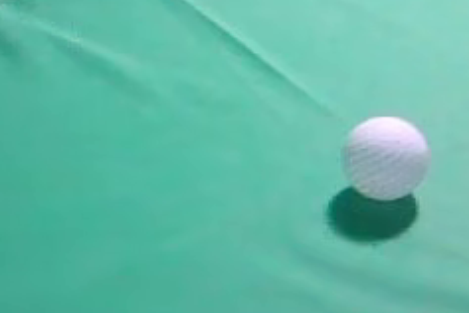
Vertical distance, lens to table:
271 mm
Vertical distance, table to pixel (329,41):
0 mm
